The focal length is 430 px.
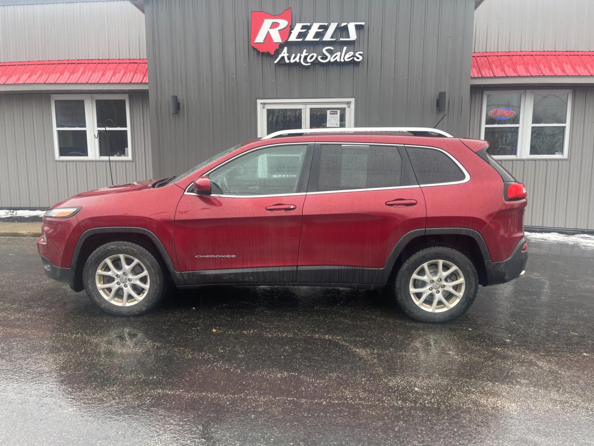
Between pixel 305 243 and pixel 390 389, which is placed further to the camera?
pixel 305 243

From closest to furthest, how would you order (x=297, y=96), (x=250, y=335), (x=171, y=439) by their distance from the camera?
1. (x=171, y=439)
2. (x=250, y=335)
3. (x=297, y=96)

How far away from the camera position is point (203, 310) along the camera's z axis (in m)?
4.53

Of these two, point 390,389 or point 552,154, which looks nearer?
point 390,389

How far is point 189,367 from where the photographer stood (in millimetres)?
3312

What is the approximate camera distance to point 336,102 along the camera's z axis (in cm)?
844

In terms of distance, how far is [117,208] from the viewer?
4070mm

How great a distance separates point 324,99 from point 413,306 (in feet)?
17.6

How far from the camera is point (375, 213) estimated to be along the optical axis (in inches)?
157

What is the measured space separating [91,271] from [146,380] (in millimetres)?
1564

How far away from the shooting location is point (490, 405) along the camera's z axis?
283 centimetres

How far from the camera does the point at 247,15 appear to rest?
8219mm

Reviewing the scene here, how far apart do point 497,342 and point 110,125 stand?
9641mm

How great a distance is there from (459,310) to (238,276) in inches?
84.6

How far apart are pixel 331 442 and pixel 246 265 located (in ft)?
6.51

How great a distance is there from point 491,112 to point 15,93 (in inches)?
425

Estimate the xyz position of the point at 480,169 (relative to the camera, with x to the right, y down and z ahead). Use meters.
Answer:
(1.73, -0.50, 4.04)

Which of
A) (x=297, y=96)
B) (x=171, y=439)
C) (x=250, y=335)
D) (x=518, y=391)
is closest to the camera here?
(x=171, y=439)

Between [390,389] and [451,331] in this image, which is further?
[451,331]

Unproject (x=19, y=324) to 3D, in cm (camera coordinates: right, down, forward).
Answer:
(-266, 97, 412)

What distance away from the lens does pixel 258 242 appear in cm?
407

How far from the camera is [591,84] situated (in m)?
8.46

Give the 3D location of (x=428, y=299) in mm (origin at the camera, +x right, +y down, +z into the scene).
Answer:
(1282, 746, 4191)
